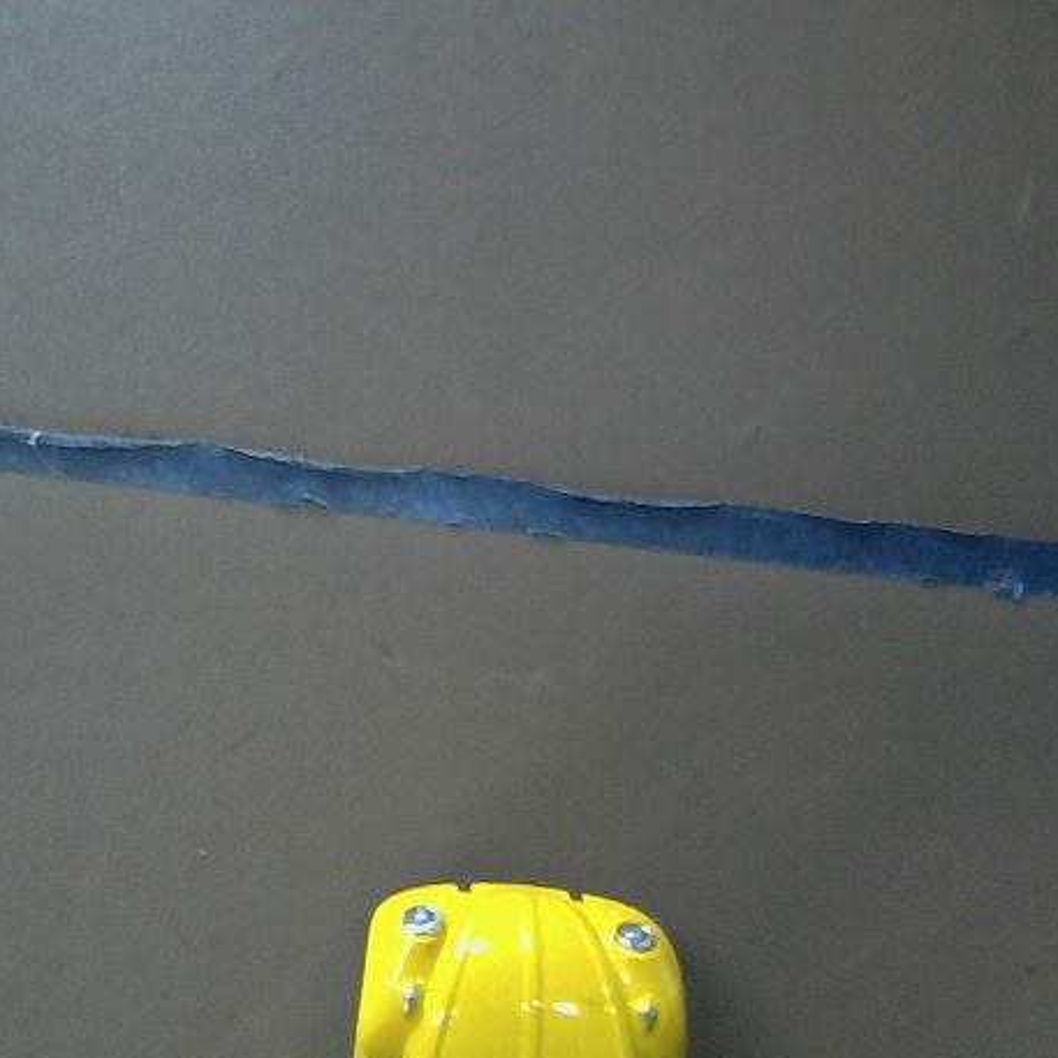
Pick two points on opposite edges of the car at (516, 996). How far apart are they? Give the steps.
Physical size ≈ 4.7 cm
Opposite edges: (359, 996), (684, 996)
Apparent size = 684 - 359 = 325 px
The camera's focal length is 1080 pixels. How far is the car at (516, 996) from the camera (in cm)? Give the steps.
Depth = focal length × physical size / apparent size = 1080 × 4.7 / 325 = 15.6 cm
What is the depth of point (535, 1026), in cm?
14.6
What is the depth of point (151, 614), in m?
0.18
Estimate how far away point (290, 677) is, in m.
0.18
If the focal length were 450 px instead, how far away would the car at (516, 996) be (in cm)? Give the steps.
Depth = focal length × physical size / apparent size = 450 × 4.7 / 325 = 6.5 cm
